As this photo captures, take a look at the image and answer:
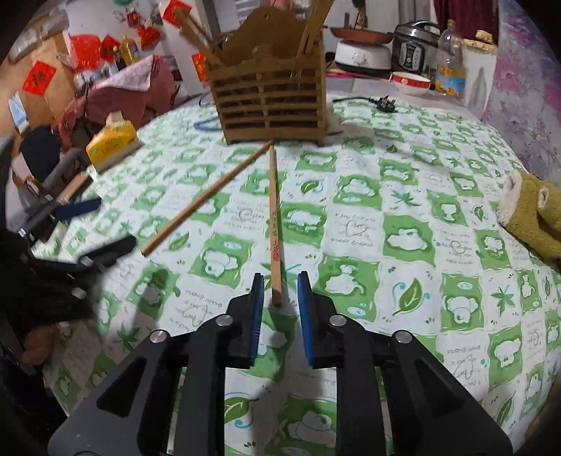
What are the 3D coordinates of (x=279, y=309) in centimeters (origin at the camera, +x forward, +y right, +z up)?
(12.8, -0.1, -5.3)

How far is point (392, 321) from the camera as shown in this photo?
109mm

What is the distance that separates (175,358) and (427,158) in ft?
0.990

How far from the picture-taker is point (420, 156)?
0.720ft

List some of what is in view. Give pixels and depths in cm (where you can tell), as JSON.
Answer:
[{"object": "slatted wooden utensil holder", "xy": [270, 94], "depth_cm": 22.7}, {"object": "yellow-green plush toy", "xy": [536, 214]}, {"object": "power plug", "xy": [384, 104], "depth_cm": 32.8}]

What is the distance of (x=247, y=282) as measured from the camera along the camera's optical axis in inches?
5.66

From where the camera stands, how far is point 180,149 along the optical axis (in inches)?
12.16

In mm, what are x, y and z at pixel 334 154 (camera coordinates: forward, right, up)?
(238, 63, 82)

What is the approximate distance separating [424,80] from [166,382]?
0.754 metres

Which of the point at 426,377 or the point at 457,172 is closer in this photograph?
the point at 426,377

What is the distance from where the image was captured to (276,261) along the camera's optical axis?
5.92 inches

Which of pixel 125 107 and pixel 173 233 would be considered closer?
pixel 173 233

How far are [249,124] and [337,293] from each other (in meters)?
0.242

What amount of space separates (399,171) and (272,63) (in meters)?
0.186

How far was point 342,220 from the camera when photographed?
0.169 m

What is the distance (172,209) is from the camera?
8.24 inches

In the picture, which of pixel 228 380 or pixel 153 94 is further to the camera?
pixel 153 94

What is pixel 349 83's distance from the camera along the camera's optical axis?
1.838 feet
